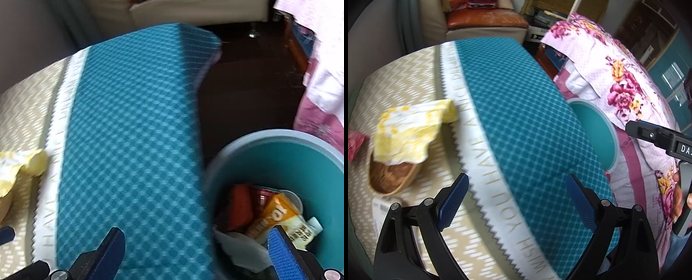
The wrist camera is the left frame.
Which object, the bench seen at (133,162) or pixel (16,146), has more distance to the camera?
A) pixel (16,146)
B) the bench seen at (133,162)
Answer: A)
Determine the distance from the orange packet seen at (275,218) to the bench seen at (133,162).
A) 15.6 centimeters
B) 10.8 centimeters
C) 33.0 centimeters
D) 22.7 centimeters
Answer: D)
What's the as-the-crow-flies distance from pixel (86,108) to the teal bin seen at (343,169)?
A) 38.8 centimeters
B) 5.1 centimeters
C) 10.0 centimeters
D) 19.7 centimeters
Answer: A)
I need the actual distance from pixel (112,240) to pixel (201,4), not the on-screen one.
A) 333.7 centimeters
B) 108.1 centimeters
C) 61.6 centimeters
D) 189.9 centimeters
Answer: B)
